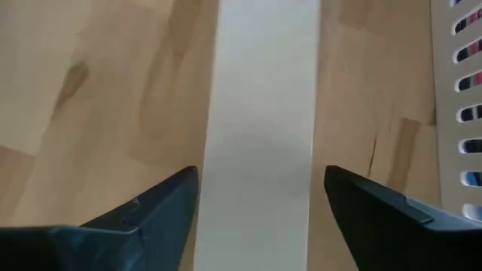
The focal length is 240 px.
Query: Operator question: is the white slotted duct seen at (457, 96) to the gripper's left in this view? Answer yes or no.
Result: No.
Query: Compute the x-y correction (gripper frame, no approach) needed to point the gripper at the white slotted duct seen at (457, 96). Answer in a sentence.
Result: The alignment correction needed for the white slotted duct seen at (457, 96) in the tool frame is 3.9 inches right and 1.3 inches up.
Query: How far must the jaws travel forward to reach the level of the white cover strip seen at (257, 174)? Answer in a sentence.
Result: Along the tool axis, the white cover strip seen at (257, 174) sits beyond the tool tip by 0.5 inches.
